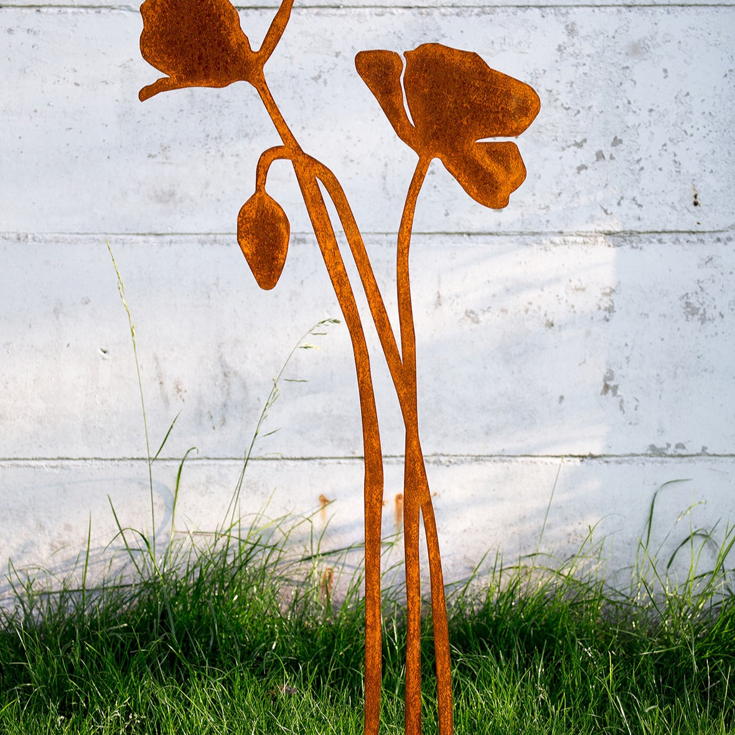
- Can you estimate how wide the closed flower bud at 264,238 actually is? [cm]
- 6.9 centimetres
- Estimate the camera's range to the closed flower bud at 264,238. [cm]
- 146.5 centimetres
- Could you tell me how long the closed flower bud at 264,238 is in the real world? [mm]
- 131 millimetres
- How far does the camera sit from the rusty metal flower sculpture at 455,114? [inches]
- 56.5 inches
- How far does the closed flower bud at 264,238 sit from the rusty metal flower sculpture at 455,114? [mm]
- 293 millimetres
